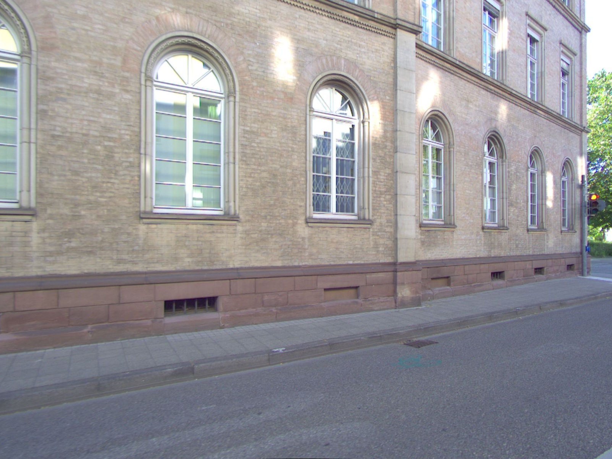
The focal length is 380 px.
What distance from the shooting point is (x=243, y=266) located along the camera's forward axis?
6.54 metres

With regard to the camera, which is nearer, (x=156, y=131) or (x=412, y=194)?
(x=156, y=131)

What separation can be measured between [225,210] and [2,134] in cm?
334

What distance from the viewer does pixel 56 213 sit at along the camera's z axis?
525 centimetres

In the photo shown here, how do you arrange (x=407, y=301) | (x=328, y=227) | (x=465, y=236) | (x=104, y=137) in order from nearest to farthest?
1. (x=104, y=137)
2. (x=328, y=227)
3. (x=407, y=301)
4. (x=465, y=236)

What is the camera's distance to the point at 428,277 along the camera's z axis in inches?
370

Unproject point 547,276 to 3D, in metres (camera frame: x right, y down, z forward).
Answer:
(8.69, 1.62, 13.51)

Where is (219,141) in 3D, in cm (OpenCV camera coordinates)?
(-151, -148, 662)

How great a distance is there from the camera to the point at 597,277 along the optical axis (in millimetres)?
13837

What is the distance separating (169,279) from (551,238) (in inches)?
557

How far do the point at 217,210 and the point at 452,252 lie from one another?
21.3ft

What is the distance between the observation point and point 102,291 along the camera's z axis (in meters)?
5.45

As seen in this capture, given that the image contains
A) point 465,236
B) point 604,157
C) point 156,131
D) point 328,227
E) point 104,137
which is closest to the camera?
point 104,137

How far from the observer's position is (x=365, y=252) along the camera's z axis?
7843mm

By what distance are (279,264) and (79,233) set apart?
317 centimetres

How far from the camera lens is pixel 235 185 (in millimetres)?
6482

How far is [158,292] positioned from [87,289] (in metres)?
0.95

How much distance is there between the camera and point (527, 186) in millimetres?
13915

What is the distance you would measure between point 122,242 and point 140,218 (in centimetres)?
43

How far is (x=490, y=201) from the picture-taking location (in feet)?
39.3

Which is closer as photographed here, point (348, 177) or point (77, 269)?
point (77, 269)

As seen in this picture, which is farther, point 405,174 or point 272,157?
point 405,174

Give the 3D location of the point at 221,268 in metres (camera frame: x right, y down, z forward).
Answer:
(-1.43, 0.63, 6.37)
